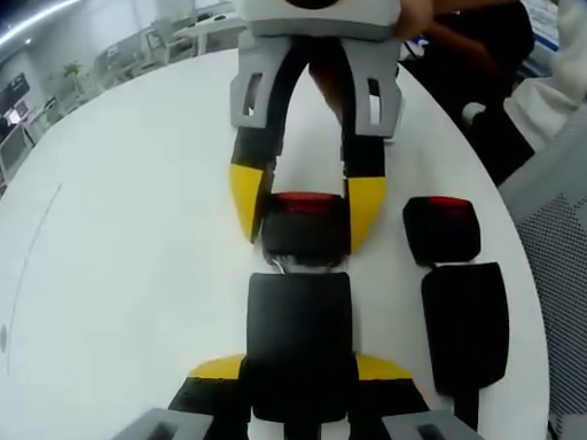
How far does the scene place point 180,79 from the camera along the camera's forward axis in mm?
379

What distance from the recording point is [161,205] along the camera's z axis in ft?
0.625

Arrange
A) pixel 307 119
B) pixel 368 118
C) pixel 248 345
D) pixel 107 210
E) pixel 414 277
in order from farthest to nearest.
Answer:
pixel 307 119 > pixel 107 210 > pixel 414 277 > pixel 368 118 > pixel 248 345

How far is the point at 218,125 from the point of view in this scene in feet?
0.833

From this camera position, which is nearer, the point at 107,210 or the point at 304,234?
the point at 304,234

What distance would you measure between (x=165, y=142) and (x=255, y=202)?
183 mm

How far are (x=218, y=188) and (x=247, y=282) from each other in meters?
0.088

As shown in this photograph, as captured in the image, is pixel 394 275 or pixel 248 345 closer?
pixel 248 345

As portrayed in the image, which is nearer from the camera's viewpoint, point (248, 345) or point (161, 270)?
point (248, 345)

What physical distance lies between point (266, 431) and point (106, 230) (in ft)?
0.698

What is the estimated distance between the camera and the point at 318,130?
0.775 ft

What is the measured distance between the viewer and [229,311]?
13.9 cm

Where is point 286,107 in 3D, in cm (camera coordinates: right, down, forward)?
(-0.5, -7.3, 14.5)

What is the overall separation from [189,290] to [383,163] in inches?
5.66

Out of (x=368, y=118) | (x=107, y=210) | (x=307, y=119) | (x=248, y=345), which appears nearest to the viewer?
(x=248, y=345)

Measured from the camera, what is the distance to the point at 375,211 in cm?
13.2

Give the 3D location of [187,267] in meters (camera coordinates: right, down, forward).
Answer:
(-0.075, 0.032, 0.157)

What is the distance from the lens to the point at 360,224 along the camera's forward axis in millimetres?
136

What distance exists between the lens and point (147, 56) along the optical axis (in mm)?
2178

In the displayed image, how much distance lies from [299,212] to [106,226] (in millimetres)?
188

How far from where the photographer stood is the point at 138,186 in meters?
0.208

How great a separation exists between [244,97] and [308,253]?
100mm

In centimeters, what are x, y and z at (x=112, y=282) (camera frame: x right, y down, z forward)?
(-14.5, 4.7, 15.1)
